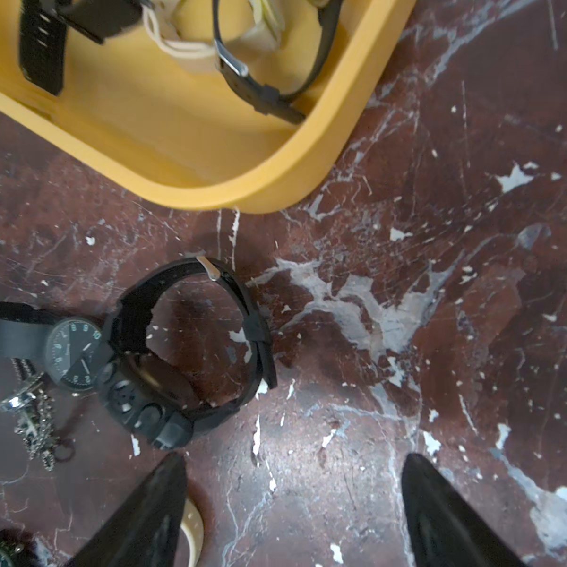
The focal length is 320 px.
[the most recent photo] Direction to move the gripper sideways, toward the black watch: left.
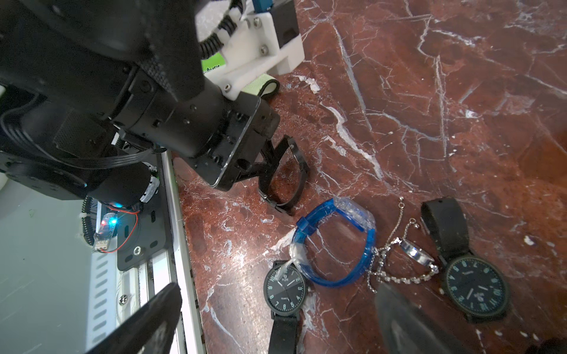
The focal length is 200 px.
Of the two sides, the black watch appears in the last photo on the right.
